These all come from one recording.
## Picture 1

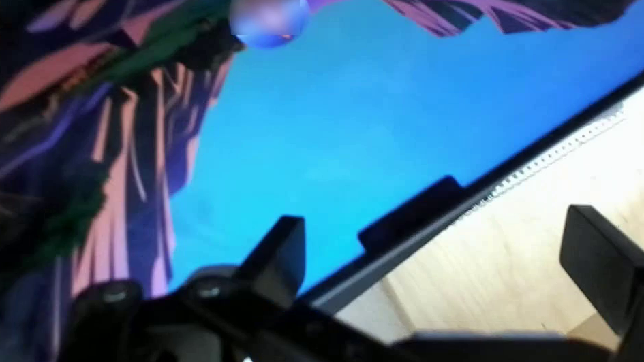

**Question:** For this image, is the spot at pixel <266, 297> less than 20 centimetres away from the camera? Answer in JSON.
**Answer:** {"value": true}

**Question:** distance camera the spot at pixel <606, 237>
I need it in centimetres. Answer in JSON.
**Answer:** {"value_cm": 13.2}

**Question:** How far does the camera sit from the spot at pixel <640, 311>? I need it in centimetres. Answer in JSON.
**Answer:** {"value_cm": 9.3}

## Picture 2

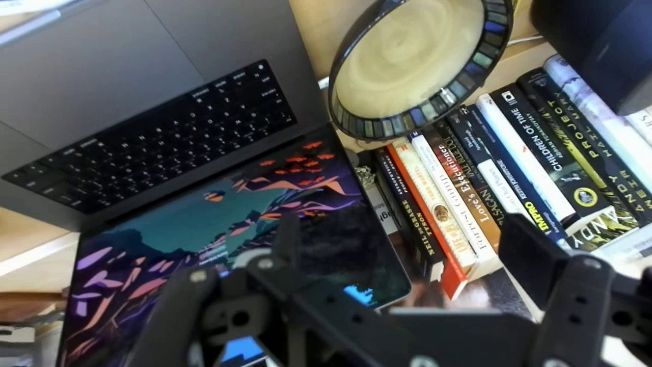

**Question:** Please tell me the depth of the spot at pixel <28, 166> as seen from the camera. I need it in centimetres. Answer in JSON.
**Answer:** {"value_cm": 36.2}

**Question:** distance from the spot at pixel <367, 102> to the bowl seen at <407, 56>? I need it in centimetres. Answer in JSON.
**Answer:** {"value_cm": 6.7}

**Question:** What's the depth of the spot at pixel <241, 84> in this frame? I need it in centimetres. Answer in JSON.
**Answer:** {"value_cm": 36.9}

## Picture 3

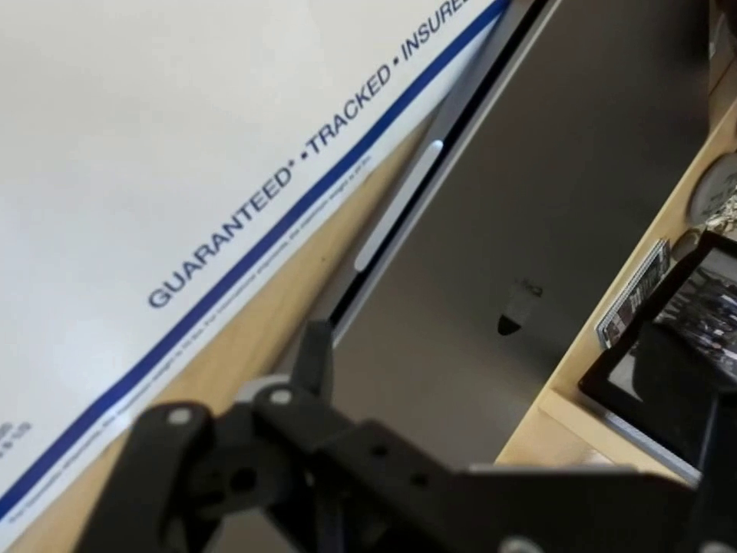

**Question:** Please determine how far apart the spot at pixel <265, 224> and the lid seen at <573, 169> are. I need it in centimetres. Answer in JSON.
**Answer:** {"value_cm": 16.6}

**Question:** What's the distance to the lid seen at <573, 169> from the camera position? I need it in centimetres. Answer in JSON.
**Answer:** {"value_cm": 27.0}

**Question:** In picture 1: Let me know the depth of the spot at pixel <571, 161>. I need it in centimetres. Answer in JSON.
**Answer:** {"value_cm": 49.4}

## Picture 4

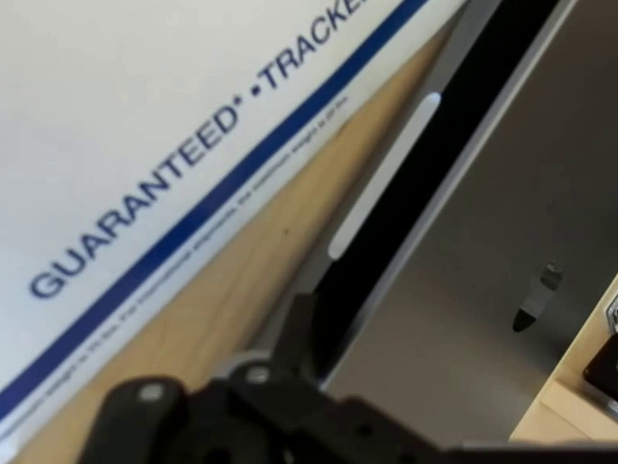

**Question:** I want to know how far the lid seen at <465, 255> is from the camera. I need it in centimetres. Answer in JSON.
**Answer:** {"value_cm": 19.3}

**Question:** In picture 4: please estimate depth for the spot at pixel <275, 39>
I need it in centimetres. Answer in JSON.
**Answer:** {"value_cm": 12.8}

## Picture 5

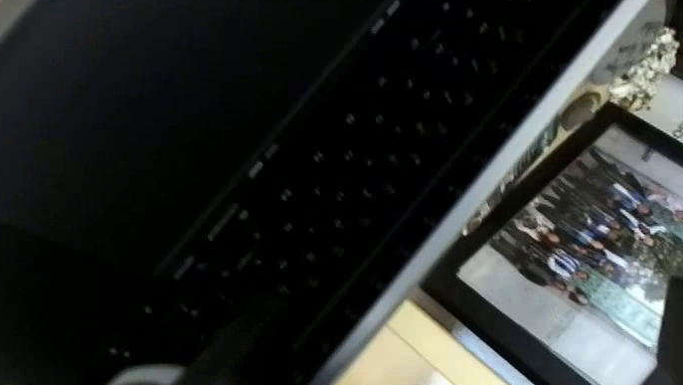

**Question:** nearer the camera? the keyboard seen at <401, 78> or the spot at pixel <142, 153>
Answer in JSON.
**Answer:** {"value": "spot at pixel <142, 153>"}

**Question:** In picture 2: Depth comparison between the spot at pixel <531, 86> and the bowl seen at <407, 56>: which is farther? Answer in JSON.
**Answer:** {"value": "spot at pixel <531, 86>"}

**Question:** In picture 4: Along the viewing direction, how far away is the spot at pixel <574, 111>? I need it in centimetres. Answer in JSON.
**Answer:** {"value_cm": 19.7}

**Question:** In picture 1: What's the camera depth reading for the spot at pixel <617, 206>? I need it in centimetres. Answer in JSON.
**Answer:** {"value_cm": 50.4}

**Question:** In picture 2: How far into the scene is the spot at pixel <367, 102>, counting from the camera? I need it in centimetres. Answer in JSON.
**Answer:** {"value_cm": 44.2}

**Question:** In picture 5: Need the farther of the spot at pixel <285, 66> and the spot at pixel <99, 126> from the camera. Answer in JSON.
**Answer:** {"value": "spot at pixel <285, 66>"}

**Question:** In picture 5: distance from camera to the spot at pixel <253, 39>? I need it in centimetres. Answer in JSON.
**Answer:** {"value_cm": 21.2}

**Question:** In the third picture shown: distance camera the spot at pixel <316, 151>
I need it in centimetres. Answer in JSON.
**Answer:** {"value_cm": 17.4}

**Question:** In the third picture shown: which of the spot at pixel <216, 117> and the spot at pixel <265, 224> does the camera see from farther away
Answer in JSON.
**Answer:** {"value": "spot at pixel <265, 224>"}

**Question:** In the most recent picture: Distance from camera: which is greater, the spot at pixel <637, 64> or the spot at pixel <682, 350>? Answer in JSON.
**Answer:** {"value": "spot at pixel <637, 64>"}

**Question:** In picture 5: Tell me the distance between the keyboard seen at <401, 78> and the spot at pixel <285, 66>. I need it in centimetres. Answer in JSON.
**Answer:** {"value_cm": 6.9}

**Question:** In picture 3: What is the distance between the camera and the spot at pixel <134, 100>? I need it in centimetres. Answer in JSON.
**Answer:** {"value_cm": 13.0}

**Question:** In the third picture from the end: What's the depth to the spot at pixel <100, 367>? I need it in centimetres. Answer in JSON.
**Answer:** {"value_cm": 15.9}

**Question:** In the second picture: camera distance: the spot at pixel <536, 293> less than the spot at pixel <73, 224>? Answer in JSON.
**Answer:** {"value": true}

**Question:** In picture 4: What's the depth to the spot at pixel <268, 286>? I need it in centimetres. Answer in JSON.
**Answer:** {"value_cm": 16.8}

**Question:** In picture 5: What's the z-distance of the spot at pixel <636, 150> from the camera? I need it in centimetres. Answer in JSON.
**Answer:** {"value_cm": 48.3}

